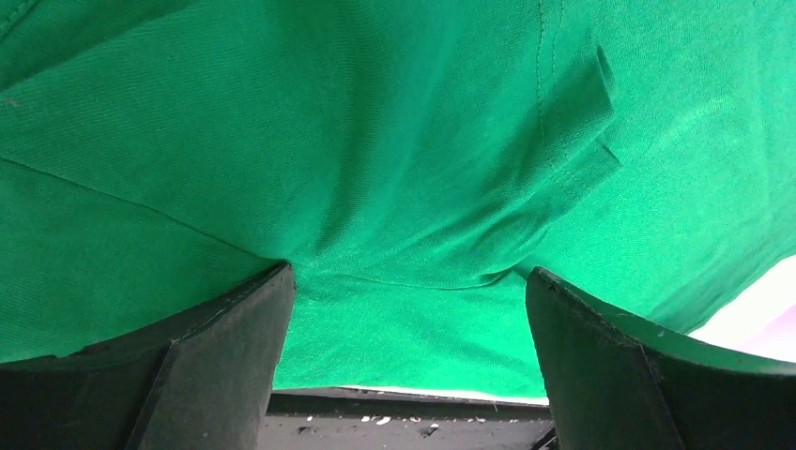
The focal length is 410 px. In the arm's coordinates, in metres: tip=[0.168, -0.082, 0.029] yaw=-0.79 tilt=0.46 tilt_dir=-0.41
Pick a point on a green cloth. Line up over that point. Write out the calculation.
Green cloth: at (421, 145)
Where the gripper would land: (385, 246)
Gap right in the picture ~ 0.016 m
Gap up in the picture ~ 0.040 m
Picture right, in the arm's axes = (cos(yaw), sin(yaw)) = (cos(-0.79), sin(-0.79)) = (0.704, -0.710)
Picture up, in the arm's axes = (-sin(yaw), cos(yaw)) = (0.710, 0.704)
Move = gap right * picture right + gap up * picture up = 0.016 * (0.704, -0.710) + 0.040 * (0.710, 0.704) = (0.040, 0.017) m
Target = tip + move = (0.168, -0.082) + (0.040, 0.017) = (0.208, -0.065) m
Distance to move = sqrt(0.040**2 + 0.017**2) = 0.043 m
Lined up before the move (within 0.02 m)? 0.043 >= 0.02, so no
